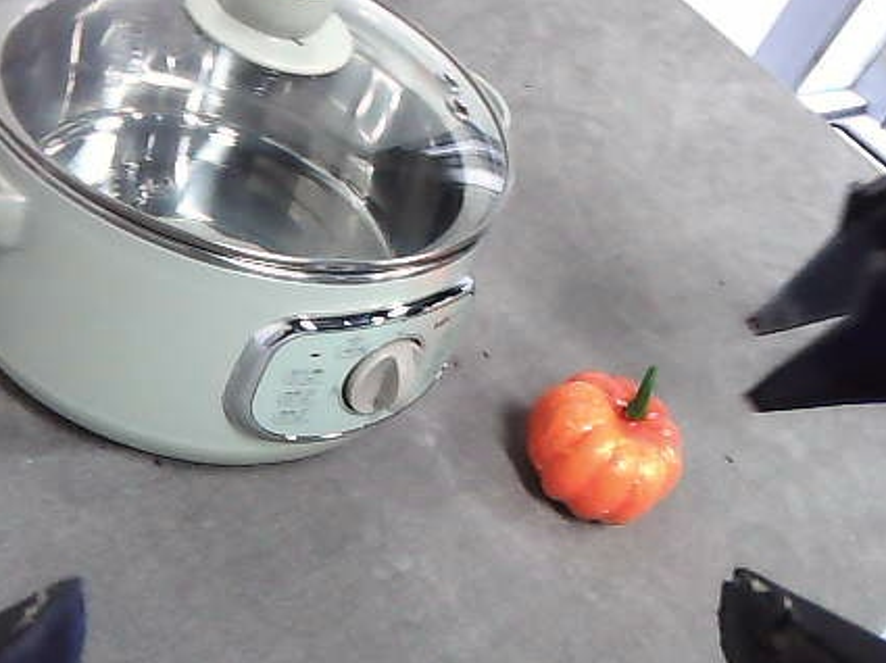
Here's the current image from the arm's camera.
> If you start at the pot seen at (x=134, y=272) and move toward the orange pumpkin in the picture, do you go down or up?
down
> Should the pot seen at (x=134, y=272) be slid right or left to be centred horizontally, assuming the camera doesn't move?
right
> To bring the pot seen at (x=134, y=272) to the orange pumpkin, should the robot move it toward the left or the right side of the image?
right
